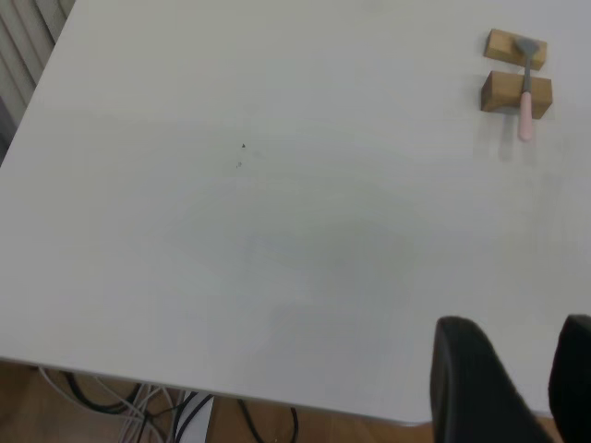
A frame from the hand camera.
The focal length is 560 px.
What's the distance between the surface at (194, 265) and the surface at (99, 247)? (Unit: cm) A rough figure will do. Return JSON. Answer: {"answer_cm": 9}
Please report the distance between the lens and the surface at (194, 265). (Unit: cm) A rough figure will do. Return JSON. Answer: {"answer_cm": 50}
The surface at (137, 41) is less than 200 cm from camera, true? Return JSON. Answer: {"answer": true}
